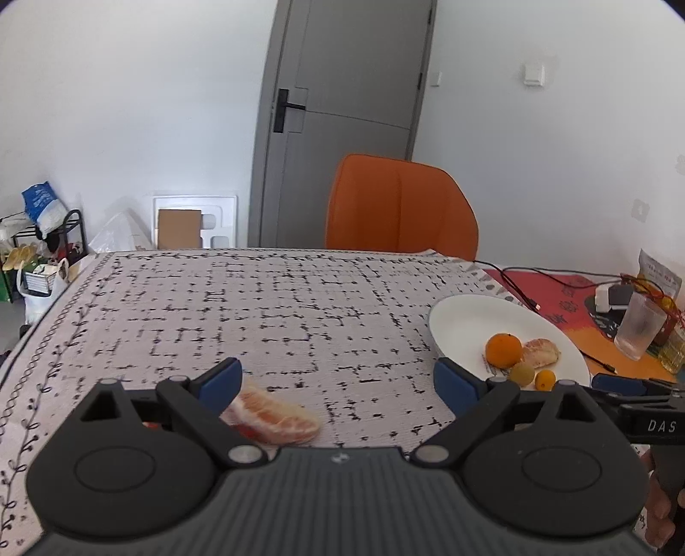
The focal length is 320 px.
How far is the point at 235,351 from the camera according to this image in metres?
0.28

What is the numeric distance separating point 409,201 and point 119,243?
1357 millimetres

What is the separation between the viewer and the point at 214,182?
1526 mm

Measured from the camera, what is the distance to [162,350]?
0.876 ft

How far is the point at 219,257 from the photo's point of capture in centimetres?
46.9

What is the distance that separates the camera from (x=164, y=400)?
0.08 metres

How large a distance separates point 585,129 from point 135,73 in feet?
6.43

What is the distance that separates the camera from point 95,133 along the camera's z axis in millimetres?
1176

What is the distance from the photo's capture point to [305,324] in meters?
0.34

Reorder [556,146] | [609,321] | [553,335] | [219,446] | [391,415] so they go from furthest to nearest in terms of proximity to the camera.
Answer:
[556,146]
[609,321]
[553,335]
[391,415]
[219,446]

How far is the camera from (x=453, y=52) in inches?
49.32

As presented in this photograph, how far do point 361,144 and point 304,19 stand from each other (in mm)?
794

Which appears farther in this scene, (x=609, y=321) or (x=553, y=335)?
(x=609, y=321)

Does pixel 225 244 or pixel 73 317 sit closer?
pixel 73 317

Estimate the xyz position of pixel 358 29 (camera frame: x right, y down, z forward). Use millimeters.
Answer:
(102, -1378, 1304)

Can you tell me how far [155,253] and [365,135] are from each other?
147.4 cm

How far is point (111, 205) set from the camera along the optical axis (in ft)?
4.55

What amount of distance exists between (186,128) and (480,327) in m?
1.61

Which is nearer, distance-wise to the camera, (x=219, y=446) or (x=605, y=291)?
(x=219, y=446)

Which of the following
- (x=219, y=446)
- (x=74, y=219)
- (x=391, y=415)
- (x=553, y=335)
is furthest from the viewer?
(x=74, y=219)

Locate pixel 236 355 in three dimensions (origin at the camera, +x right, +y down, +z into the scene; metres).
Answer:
(-0.096, 0.064, 0.279)

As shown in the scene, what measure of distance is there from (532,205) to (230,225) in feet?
4.75

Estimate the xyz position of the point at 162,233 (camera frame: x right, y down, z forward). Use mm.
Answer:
(-947, -279, 1495)
